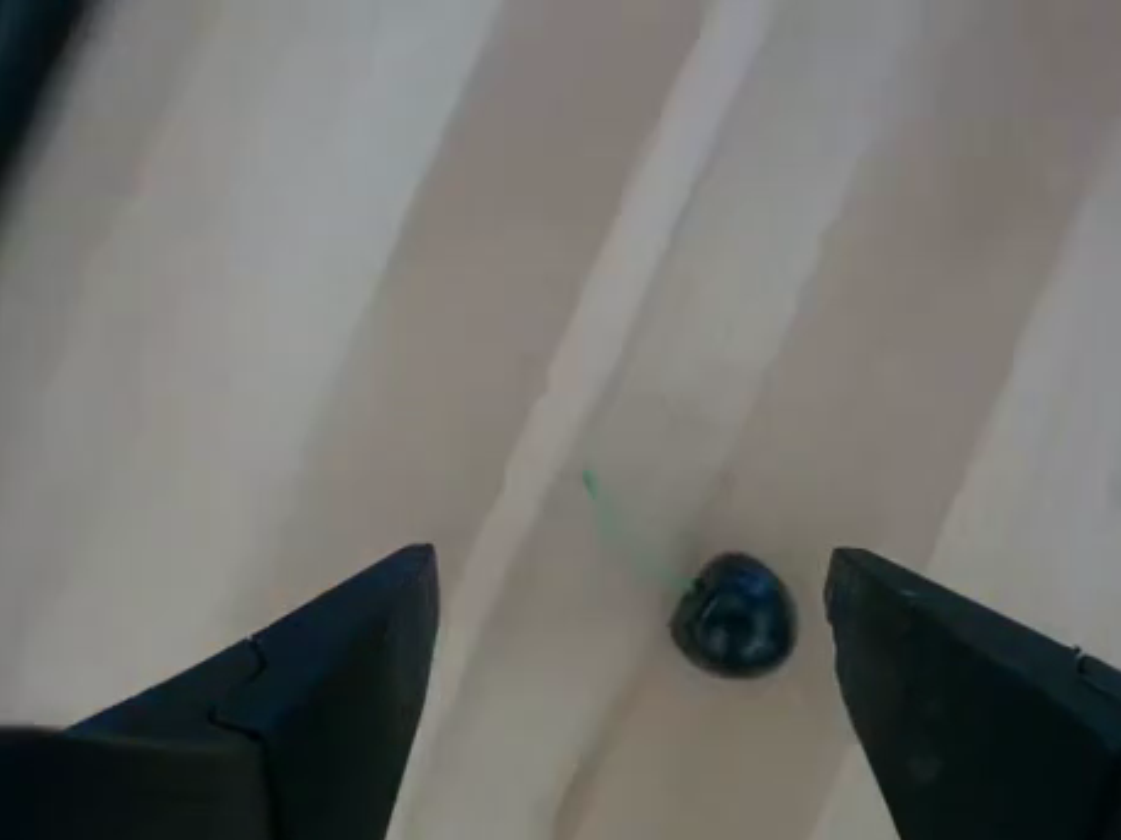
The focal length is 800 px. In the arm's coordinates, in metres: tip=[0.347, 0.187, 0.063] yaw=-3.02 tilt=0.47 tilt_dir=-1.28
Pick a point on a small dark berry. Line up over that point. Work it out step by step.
Small dark berry: pixel (737, 615)
Where the gripper would land: (623, 569)
Error right in the picture ≈ 0.023 m
Error up in the picture ≈ -0.009 m
Picture right, in the arm's axes = (cos(yaw), sin(yaw)) = (cos(-3.02), sin(-3.02)) = (-0.993, -0.121)
Picture up, in the arm's axes = (-sin(yaw), cos(yaw)) = (0.121, -0.993)
Move = error right · picture right + error up · picture up = 0.023 · (-0.993, -0.121) + (-0.009) · (0.121, -0.993) = (-0.024, 0.006) m
Goal = tip + move = (0.347, 0.187) + (-0.024, 0.006) = (0.323, 0.193) m
Distance to move = √((-0.024)² + 0.006²) = 0.025 m
Lined up before the move (within 0.02 m)? 0.025 ≥ 0.02, so no
